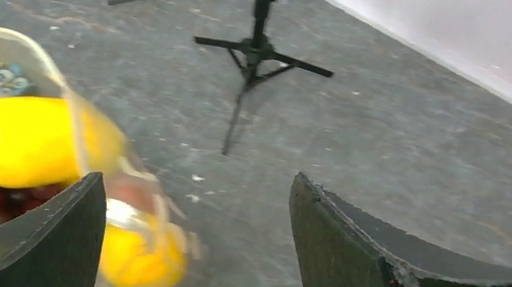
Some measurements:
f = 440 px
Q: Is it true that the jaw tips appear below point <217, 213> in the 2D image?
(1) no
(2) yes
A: 1
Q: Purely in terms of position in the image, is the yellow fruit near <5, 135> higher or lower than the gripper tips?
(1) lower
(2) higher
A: 2
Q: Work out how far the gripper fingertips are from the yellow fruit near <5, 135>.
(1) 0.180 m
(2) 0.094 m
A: 1
